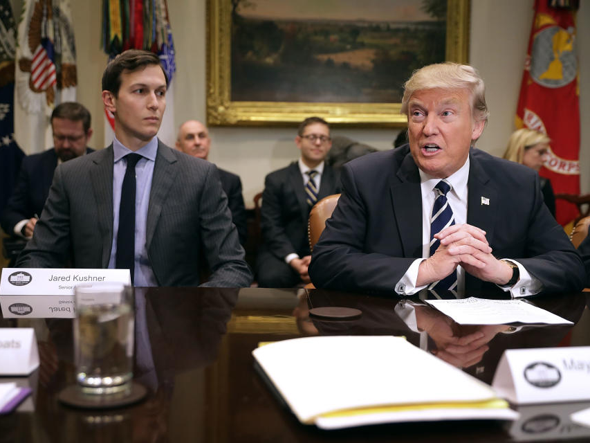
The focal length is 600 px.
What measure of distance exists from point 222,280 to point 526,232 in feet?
3.53

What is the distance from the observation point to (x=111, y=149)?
2.39 metres

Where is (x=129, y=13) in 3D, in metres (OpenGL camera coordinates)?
(-1.27, 1.60, -4.57)

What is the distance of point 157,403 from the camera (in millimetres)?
810

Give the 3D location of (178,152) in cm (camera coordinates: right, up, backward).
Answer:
(-49, 29, -249)

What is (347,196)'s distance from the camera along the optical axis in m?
2.10

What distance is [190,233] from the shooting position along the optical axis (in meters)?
2.36

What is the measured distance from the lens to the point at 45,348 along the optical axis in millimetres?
1071

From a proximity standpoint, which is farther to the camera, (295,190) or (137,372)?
(295,190)

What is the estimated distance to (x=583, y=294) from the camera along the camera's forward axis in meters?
1.73

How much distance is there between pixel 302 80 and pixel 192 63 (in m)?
1.00

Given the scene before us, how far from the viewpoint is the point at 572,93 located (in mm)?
5368

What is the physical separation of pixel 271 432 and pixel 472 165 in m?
1.58

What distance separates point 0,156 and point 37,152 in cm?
34

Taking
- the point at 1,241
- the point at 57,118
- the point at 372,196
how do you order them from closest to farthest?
the point at 372,196
the point at 57,118
the point at 1,241

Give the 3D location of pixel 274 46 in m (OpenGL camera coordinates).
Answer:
(-0.18, 1.59, -5.40)

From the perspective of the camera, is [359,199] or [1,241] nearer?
[359,199]

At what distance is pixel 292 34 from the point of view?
17.7 feet

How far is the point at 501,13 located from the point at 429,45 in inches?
29.5

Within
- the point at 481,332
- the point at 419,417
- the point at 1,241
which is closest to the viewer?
the point at 419,417

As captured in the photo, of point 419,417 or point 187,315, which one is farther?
point 187,315

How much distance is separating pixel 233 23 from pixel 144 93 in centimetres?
316

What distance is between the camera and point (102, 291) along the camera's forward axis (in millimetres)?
810
